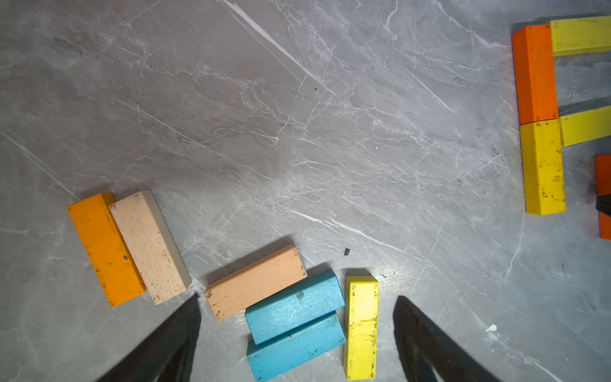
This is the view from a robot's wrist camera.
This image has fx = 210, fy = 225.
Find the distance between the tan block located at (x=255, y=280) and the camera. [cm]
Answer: Around 19.1 cm.
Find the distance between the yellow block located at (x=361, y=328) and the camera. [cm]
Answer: Around 20.4 cm.
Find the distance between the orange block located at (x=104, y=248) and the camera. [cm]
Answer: Around 17.8 cm.
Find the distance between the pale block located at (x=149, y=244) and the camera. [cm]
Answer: Around 18.1 cm.
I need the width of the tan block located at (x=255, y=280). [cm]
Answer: It measures about 3.2 cm.
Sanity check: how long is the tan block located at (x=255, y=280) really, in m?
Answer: Roughly 0.088 m at its longest.
